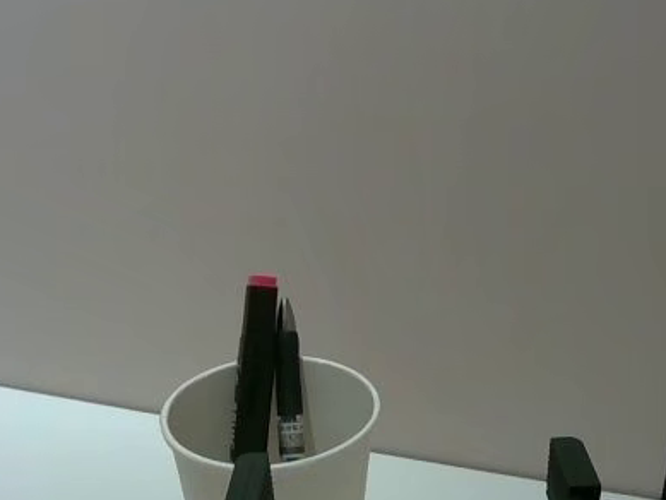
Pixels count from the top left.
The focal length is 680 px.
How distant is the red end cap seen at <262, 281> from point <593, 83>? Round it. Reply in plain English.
The Euclidean distance from point <593, 83> to the red end cap seen at <262, 281> measures 19 cm.
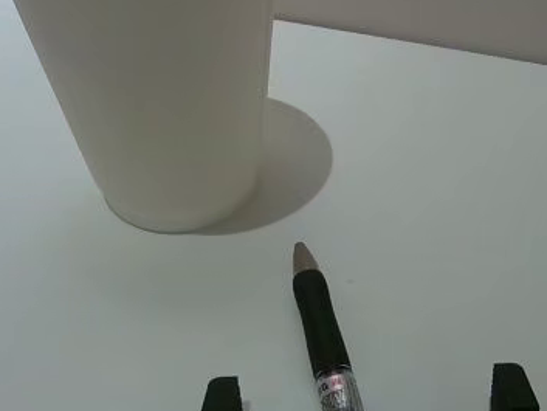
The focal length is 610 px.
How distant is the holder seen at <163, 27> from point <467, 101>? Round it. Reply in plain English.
The Euclidean distance from point <467, 101> to the holder seen at <163, 27> measures 18 cm.
